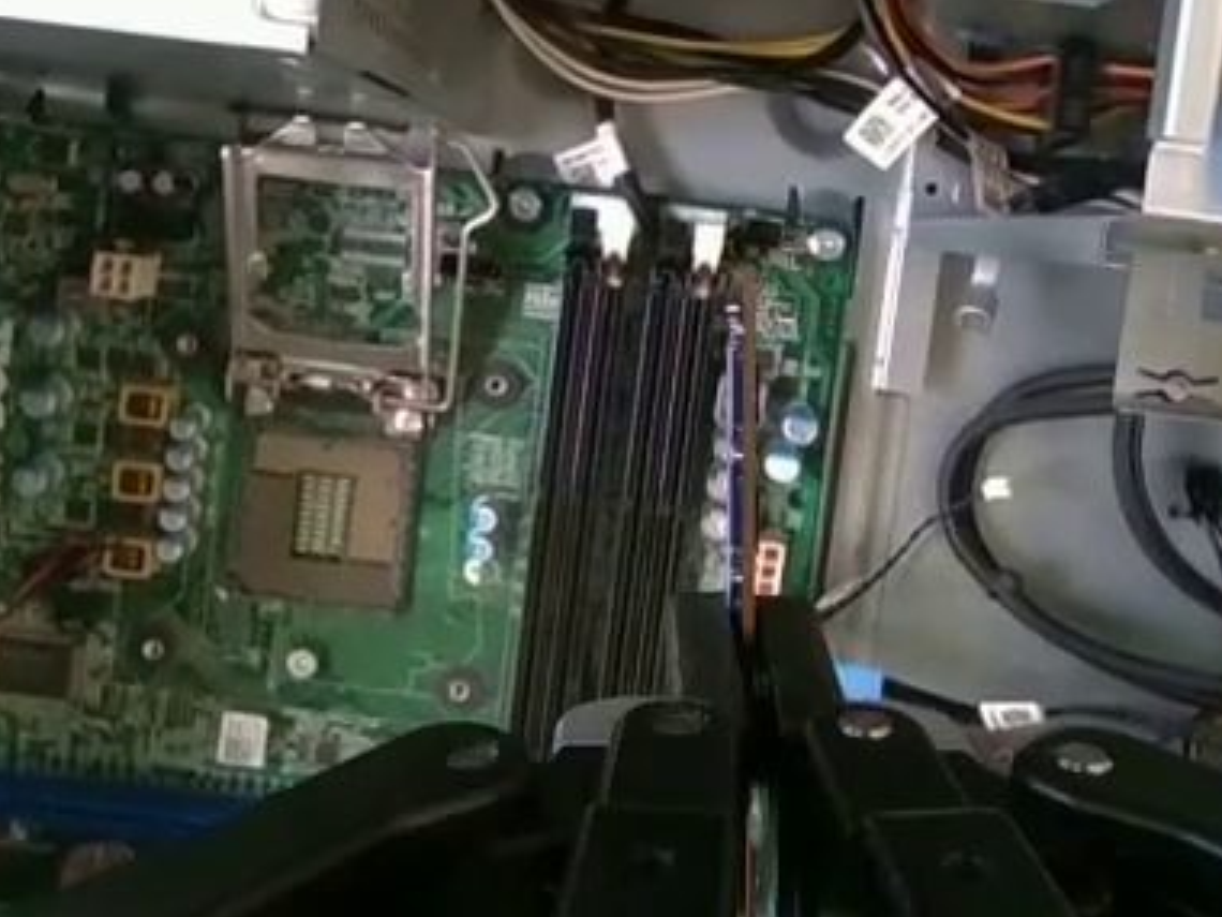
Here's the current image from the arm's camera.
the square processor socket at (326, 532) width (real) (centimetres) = 4.0
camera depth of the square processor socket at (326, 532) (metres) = 0.304
